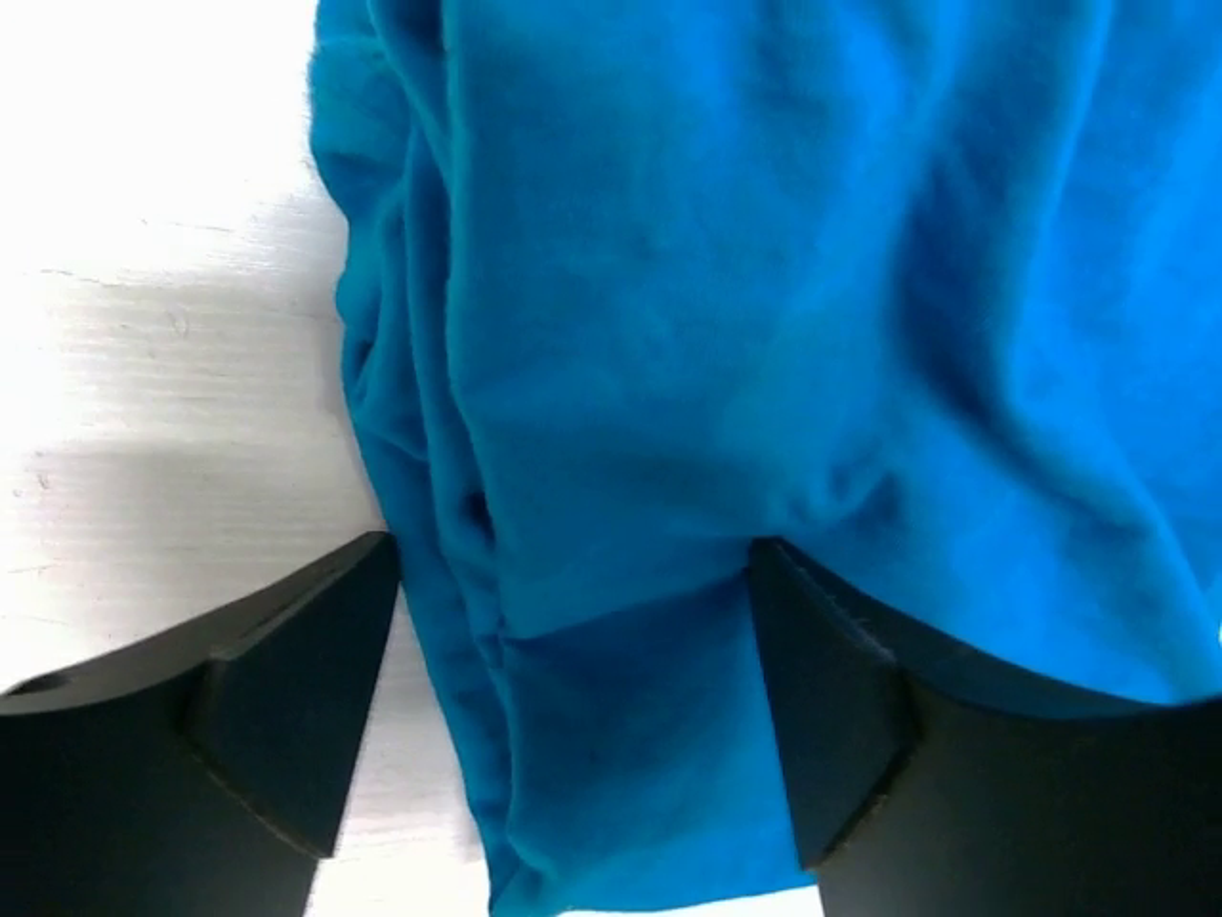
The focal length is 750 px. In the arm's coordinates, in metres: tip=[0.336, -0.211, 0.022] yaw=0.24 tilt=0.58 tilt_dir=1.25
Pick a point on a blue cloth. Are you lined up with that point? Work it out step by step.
Blue cloth: at (850, 277)
Where the gripper would land: (569, 550)
Gap right in the image ~ 0.042 m
Gap up in the image ~ 0.055 m
Image right, in the arm's axes = (cos(yaw), sin(yaw)) = (cos(0.24), sin(0.24)) = (0.971, 0.238)
Image up, in the arm's axes = (-sin(yaw), cos(yaw)) = (-0.238, 0.971)
Move = gap right * image right + gap up * image up = 0.042 * (0.971, 0.238) + 0.055 * (-0.238, 0.971) = (0.028, 0.063) m
Target = tip + move = (0.336, -0.211) + (0.028, 0.063) = (0.364, -0.148) m
Distance to move = sqrt(0.028**2 + 0.063**2) = 0.069 m
Lined up (within 0.02 m)? 0.069 >= 0.02, so no
